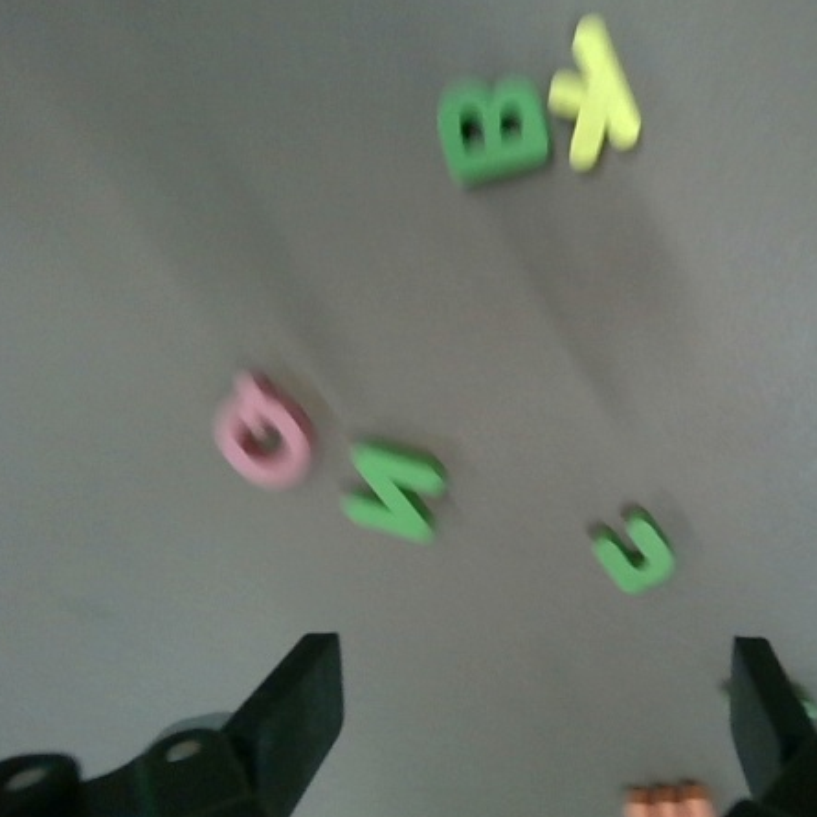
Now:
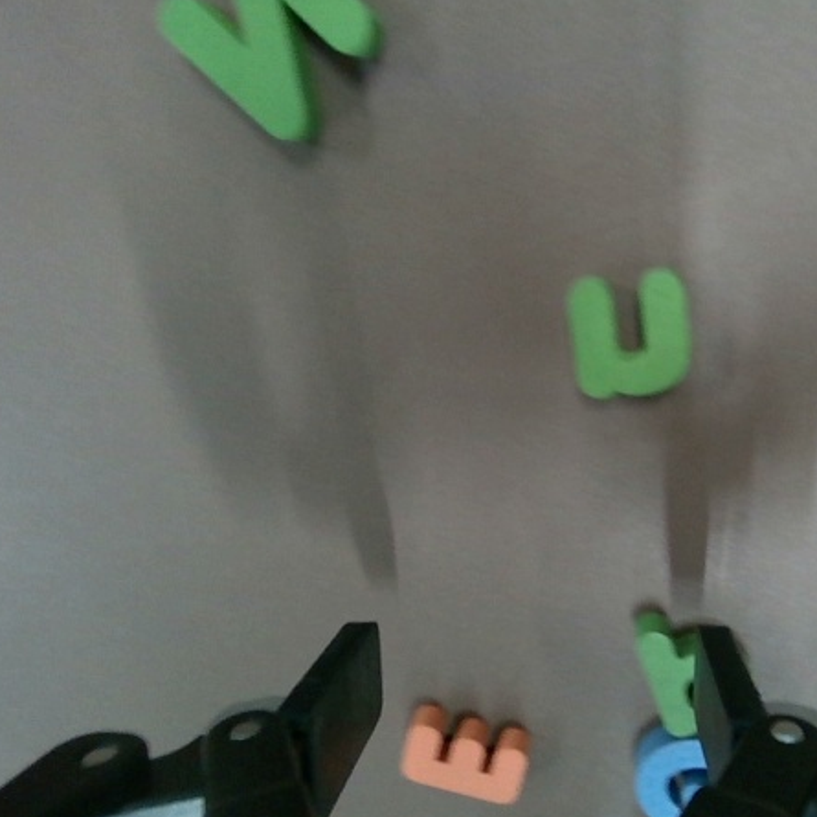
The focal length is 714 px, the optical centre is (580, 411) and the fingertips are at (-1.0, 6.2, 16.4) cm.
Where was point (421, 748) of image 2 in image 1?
[636, 816]
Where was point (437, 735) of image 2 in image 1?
[643, 805]
